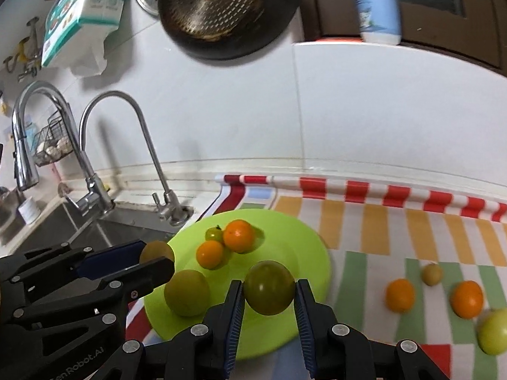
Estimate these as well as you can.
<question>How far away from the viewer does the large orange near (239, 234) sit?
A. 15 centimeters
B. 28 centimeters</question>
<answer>B. 28 centimeters</answer>
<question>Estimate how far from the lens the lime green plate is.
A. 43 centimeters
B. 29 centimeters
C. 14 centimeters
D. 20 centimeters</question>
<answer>B. 29 centimeters</answer>
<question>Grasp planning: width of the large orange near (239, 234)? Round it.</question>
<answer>4 centimeters.</answer>
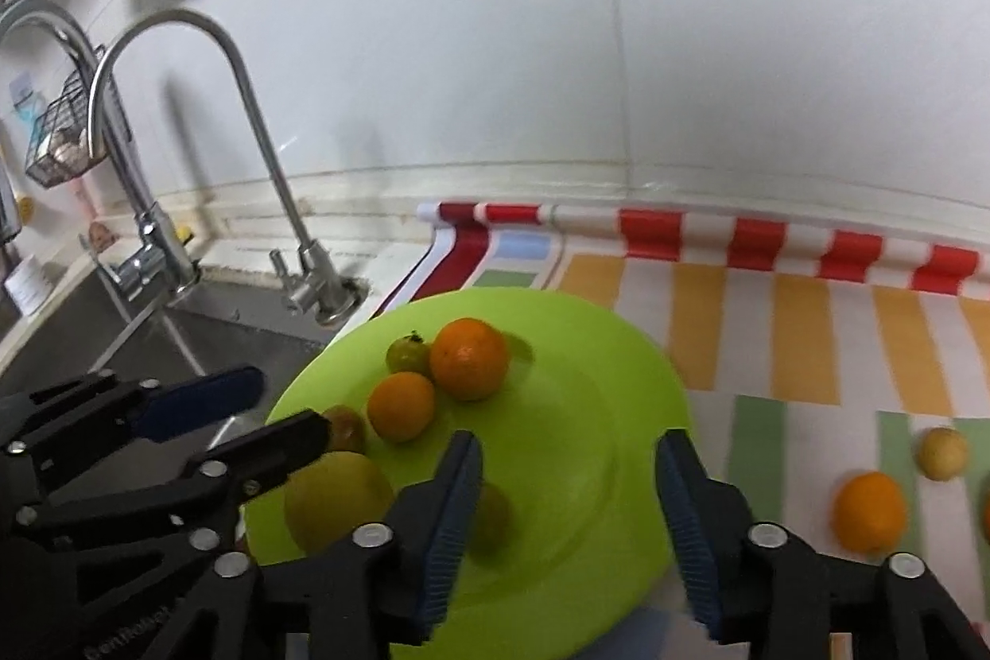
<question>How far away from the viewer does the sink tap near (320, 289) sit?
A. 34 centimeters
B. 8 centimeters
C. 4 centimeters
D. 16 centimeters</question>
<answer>A. 34 centimeters</answer>
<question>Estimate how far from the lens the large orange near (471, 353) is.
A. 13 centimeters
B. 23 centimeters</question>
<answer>B. 23 centimeters</answer>
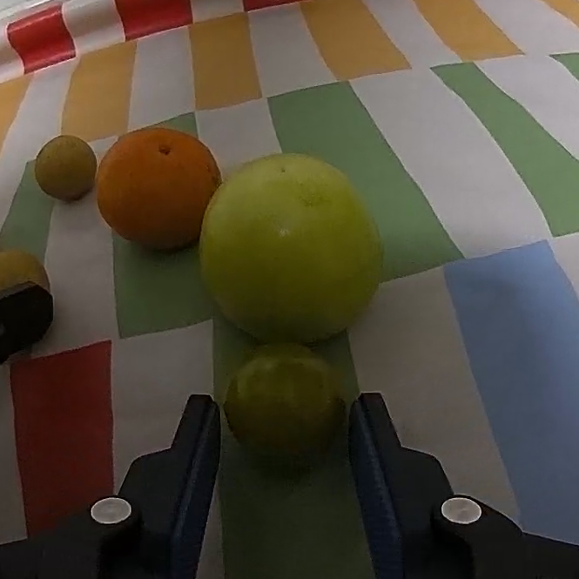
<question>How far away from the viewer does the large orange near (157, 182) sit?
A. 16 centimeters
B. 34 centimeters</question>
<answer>A. 16 centimeters</answer>
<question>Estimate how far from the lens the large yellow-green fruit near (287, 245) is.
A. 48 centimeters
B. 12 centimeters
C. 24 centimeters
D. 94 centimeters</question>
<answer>B. 12 centimeters</answer>
